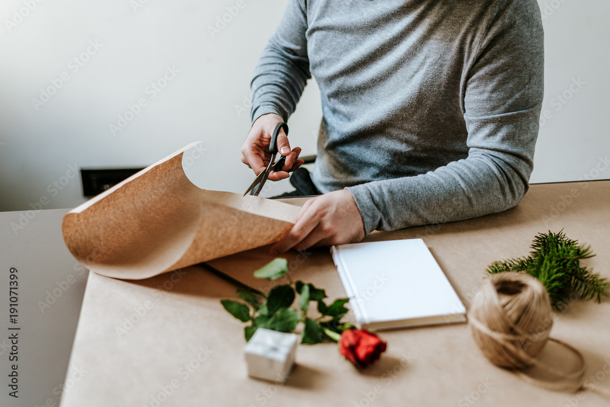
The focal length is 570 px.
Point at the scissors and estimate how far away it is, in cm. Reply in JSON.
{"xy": [271, 162], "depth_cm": 103.1}
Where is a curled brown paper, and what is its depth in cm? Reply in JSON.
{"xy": [168, 223], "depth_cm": 87.2}
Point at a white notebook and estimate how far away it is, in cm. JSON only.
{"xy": [396, 285], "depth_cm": 74.8}
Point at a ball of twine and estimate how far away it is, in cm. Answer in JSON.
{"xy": [518, 328], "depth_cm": 60.0}
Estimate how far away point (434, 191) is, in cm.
89.7
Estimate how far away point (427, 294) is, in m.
0.73
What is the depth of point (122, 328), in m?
0.68
